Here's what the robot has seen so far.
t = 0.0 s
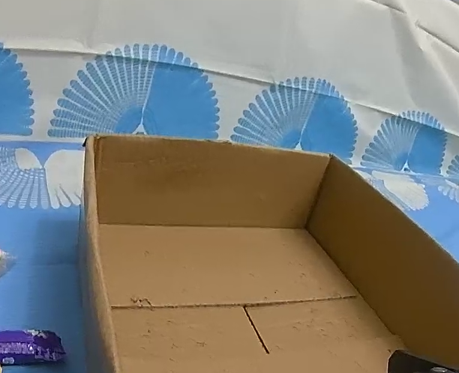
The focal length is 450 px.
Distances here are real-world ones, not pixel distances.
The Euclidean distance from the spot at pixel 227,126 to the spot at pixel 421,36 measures forty-nine centimetres.
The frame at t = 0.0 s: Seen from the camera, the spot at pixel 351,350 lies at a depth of thirty-seven centimetres.
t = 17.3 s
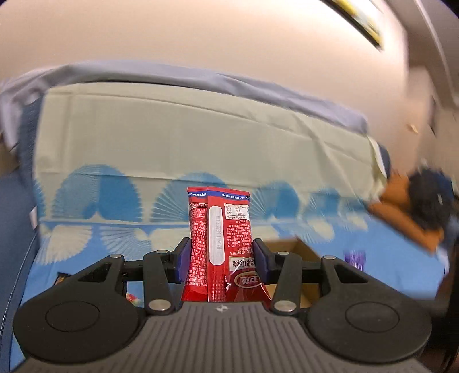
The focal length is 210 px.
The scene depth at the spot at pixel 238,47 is seventy centimetres.
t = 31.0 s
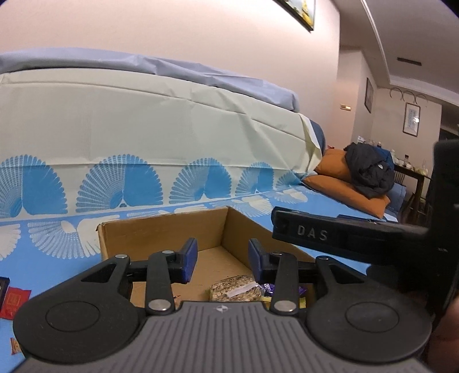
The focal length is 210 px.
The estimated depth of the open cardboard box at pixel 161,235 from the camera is thirty-nine centimetres.
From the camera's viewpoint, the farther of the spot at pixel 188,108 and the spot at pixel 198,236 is the spot at pixel 188,108.
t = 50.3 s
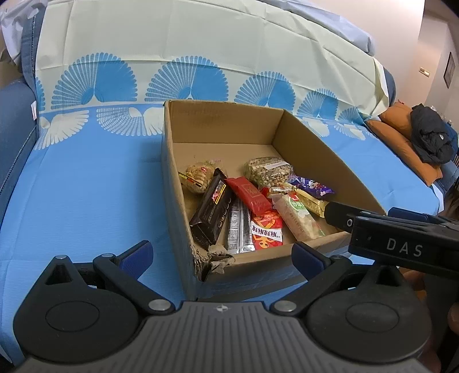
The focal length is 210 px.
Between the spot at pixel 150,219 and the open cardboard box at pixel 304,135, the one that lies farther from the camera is the open cardboard box at pixel 304,135.
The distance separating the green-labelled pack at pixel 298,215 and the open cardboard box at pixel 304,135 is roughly twenty centimetres.
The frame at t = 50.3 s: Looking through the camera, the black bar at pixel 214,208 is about twenty-nine centimetres away.
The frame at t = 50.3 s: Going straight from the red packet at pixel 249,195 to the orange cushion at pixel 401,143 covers one hundred six centimetres.
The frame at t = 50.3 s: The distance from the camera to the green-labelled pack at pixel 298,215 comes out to thirty-one centimetres.
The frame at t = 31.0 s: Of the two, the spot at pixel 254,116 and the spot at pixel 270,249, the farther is the spot at pixel 254,116.
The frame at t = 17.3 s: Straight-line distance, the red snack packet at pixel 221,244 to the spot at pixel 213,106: fifty-seven centimetres.
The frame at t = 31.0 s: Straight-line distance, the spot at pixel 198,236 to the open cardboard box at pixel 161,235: nine centimetres.
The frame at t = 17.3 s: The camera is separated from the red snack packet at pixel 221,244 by thirteen centimetres.
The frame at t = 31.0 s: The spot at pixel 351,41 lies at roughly two hundred seven centimetres from the camera.
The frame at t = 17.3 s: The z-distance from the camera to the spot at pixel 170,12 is fifty-five centimetres.
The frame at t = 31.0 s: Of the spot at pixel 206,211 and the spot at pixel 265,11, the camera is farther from the spot at pixel 265,11.
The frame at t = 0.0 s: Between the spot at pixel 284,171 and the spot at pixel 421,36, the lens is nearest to the spot at pixel 284,171.
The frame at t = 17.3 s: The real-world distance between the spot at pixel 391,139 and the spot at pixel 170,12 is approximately one hundred eighty-five centimetres.
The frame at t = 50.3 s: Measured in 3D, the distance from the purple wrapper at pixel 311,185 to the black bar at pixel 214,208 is nineteen centimetres.
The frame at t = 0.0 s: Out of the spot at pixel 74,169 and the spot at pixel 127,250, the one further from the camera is the spot at pixel 74,169.
